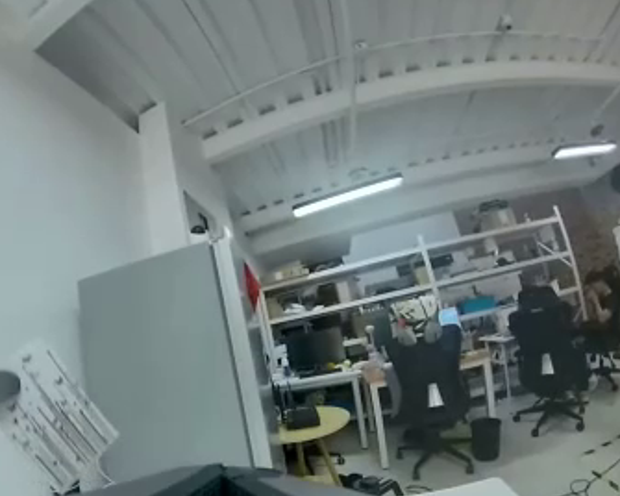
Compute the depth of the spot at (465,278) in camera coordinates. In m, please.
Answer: Around 3.217 meters.
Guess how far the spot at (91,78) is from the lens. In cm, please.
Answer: Depth: 135.4 centimeters.
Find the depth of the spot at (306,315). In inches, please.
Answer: It's about 127.2 inches away.
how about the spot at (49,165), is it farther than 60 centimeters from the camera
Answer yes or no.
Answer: yes
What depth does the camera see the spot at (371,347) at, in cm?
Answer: It's 262.2 centimeters away.
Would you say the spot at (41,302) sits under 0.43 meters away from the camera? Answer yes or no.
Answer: no
